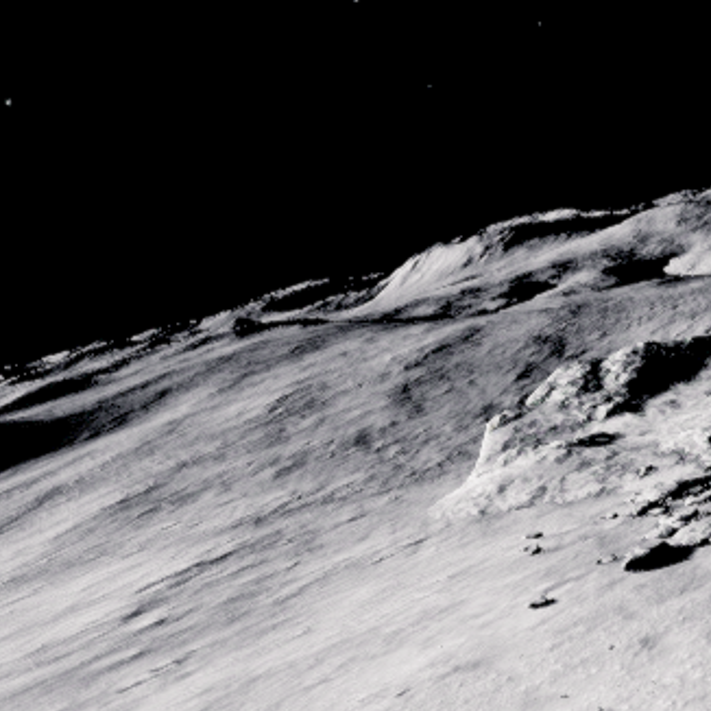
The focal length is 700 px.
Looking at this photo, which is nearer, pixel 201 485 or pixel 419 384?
pixel 201 485

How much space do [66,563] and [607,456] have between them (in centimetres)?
3746

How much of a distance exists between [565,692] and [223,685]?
30.3ft

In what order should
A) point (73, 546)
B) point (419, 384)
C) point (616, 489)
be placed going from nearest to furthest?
point (616, 489)
point (73, 546)
point (419, 384)

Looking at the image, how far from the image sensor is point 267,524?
42.2 m

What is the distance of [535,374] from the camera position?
70109mm

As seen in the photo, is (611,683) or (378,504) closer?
(611,683)

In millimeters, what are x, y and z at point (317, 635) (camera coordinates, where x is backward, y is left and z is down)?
(-17806, 951, 7320)

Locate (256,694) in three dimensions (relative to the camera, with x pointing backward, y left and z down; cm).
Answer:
(-1454, 207, 722)

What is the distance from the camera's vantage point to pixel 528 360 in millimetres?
75957

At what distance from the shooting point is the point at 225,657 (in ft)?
60.7

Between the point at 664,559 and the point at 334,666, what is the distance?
7.47 meters

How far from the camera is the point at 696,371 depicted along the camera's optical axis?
42.7 m

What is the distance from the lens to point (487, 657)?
1214cm

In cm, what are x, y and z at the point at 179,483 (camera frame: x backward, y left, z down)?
(-6723, 1669, 1252)

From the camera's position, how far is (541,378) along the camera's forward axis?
67837 mm

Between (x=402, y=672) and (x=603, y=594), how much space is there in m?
4.30

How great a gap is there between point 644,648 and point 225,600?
19.1 m

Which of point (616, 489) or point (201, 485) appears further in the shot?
point (201, 485)

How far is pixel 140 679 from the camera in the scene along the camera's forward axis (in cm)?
1895

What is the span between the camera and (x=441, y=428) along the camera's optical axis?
196ft

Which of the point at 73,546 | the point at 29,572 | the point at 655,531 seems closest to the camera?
the point at 655,531

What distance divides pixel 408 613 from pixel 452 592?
151 cm
